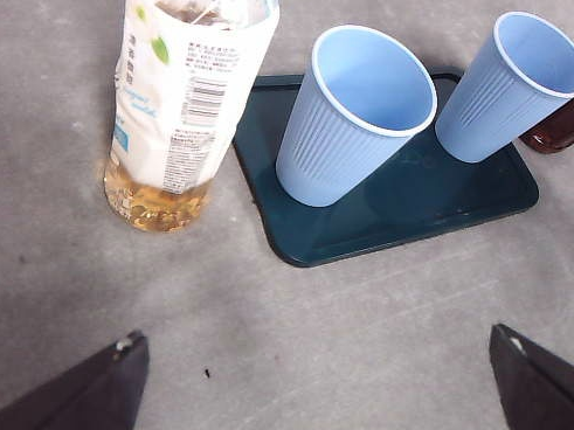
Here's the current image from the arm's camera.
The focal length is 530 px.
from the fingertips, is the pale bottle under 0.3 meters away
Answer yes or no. Yes
